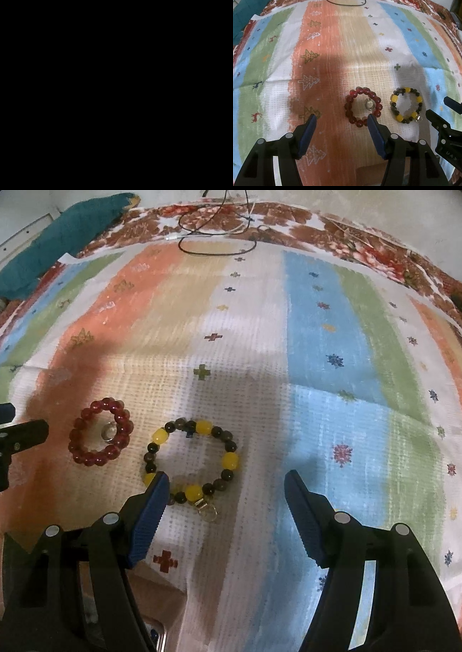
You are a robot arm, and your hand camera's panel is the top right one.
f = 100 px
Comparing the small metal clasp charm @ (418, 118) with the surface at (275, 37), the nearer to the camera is the small metal clasp charm @ (418, 118).
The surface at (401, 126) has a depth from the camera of eighteen centimetres.
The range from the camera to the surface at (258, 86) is eighteen centimetres.
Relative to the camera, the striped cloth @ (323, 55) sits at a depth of twenty-two centimetres.
